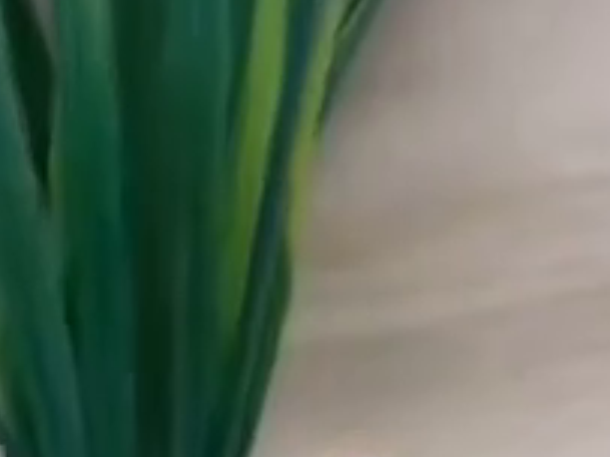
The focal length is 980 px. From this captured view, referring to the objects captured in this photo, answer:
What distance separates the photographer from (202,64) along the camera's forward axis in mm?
99

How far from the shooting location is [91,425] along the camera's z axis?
10.7 centimetres

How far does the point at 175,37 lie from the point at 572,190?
4.7 centimetres

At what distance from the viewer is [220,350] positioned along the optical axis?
108 millimetres

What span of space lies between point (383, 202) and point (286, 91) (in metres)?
0.02

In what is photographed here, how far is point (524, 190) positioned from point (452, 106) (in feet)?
0.04

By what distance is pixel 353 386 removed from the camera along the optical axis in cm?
12.2

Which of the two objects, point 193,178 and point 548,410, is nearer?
point 193,178

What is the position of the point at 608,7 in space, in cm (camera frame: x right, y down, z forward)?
(3.0, -2.2, 11.1)

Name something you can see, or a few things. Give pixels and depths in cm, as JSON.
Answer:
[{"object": "green leafy stem", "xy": [124, 248], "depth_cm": 10.2}]

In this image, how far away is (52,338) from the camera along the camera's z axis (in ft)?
0.34

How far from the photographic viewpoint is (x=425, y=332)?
0.12 m

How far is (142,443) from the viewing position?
0.357ft

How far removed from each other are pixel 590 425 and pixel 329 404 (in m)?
0.03

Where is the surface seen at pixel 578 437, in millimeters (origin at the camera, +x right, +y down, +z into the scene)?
(32, 25, 125)

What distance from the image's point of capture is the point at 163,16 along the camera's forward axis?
9.7 centimetres
